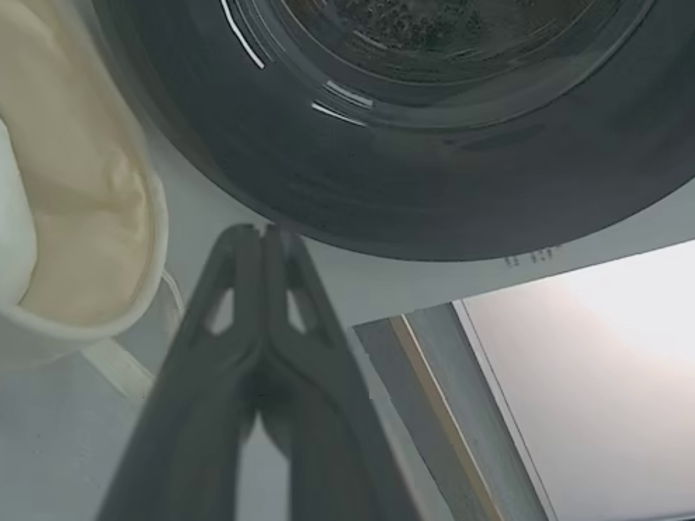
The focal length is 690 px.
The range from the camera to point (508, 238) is 53.2cm.
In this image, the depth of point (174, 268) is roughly 63.1cm.
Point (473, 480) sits 181.5cm from the camera.
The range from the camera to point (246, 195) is 54.5cm.
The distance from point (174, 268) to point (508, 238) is 29.5cm.
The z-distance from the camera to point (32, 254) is 54.5cm.
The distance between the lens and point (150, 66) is 49.4cm.
